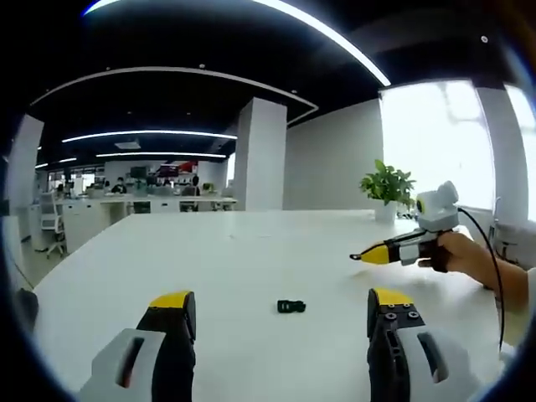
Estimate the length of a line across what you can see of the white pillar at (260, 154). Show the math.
Actual span ≈ 90.3 cm
Edges: (236, 153), (284, 156)
Apparent span = √((284 - 236)² + (156 - 153)²) = 48 px
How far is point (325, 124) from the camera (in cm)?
297.1
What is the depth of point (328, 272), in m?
0.280
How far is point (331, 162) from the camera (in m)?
2.905
